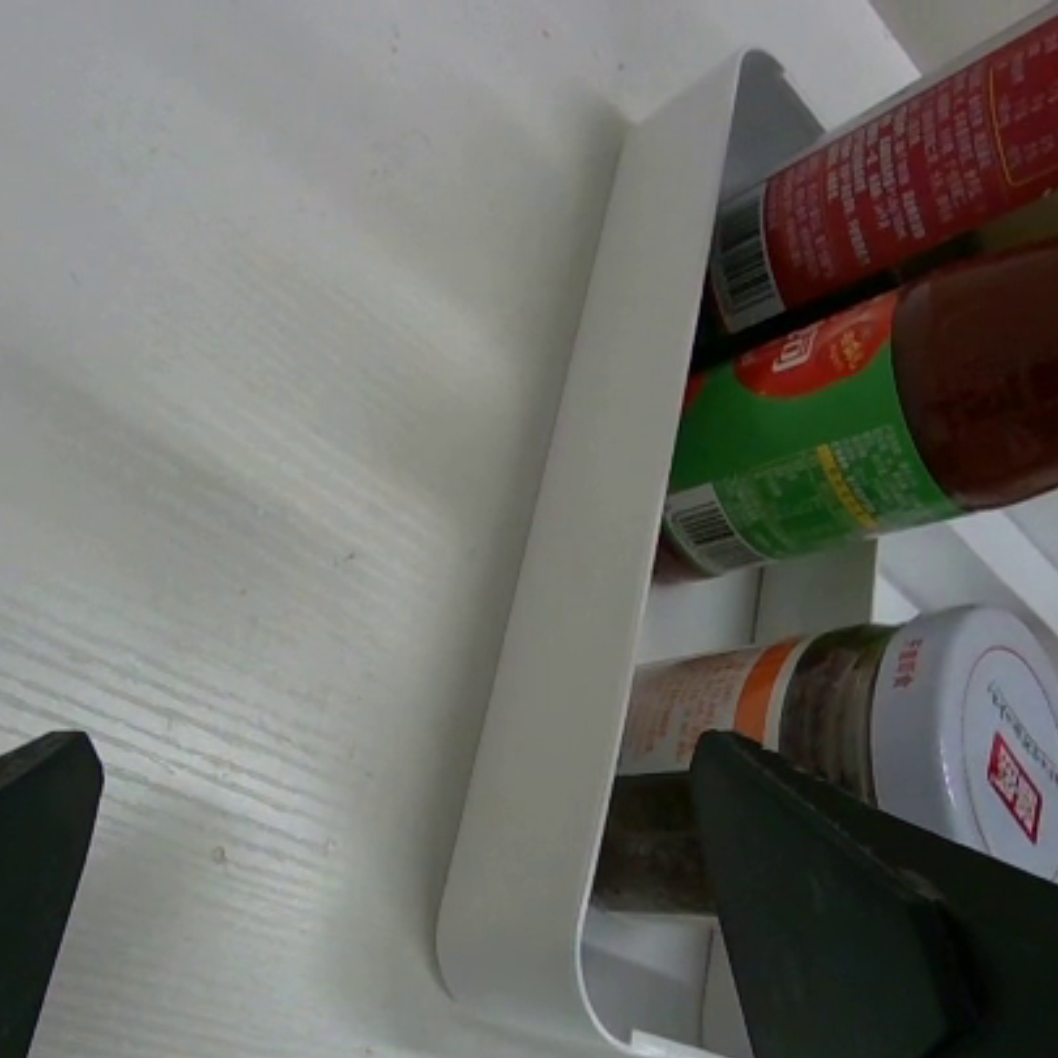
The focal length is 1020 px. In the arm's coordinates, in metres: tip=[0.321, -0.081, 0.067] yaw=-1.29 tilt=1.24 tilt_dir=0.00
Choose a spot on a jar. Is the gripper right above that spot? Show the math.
Jar: pixel (939, 719)
Spot straight below the gripper: (210, 790)
Error right in the picture ≈ 0.084 m
Error up in the picture ≈ 0.008 m
Picture right, in the arm's axes = (cos(yaw), sin(yaw)) = (cos(-1.29), sin(-1.29)) = (0.277, -0.961)
Picture up, in the arm's axes = (-sin(yaw), cos(yaw)) = (0.961, 0.277)
Move = error right * picture right + error up * picture up = 0.084 * (0.277, -0.961) + 0.008 * (0.961, 0.277) = (0.031, -0.079) m
Goal = tip + move = (0.321, -0.081) + (0.031, -0.079) = (0.352, -0.160) m
Distance to move = sqrt(0.031^2 + (-0.079)^2) = 0.085 m
Lined up (within 0.02 m)? 0.085 >= 0.02, so no
